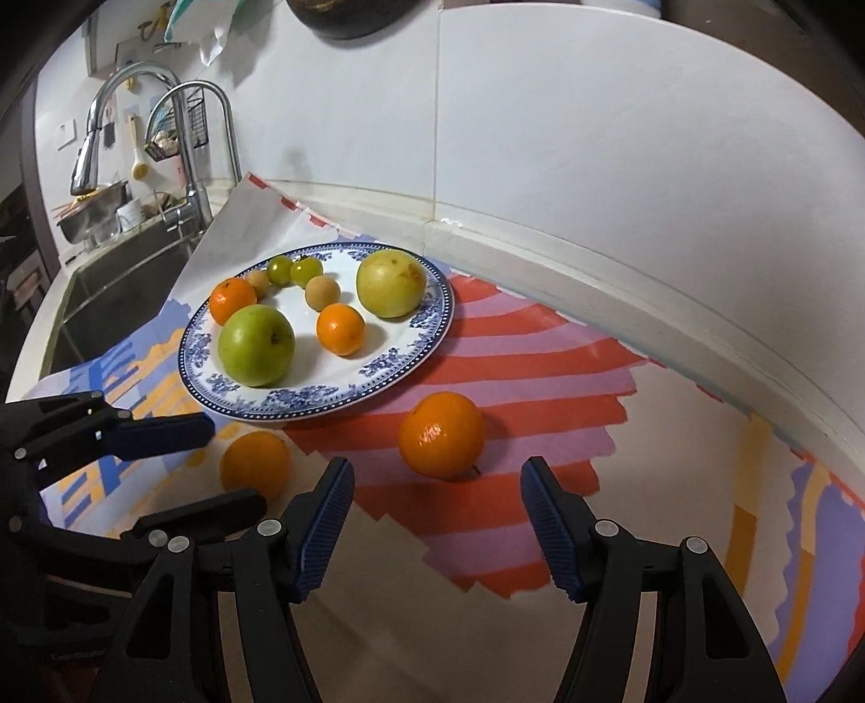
closest between the small orange at pixel (443, 433) and the plate:
small orange
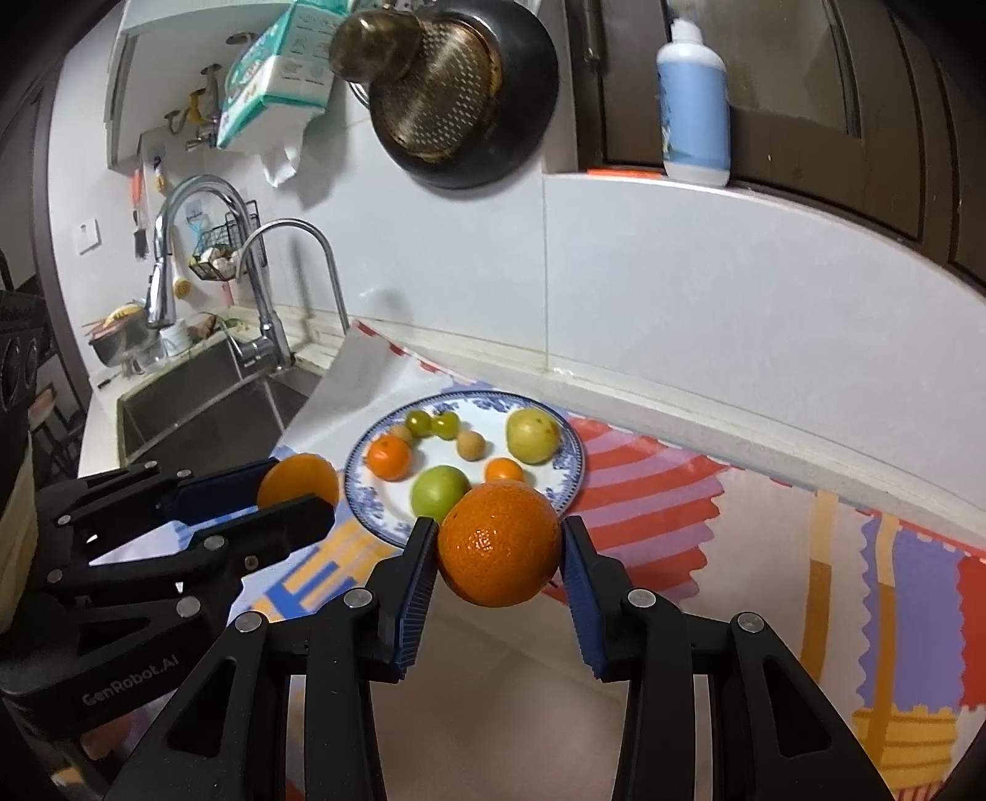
closest between the small orange at pixel (501, 535) and the plate:
small orange
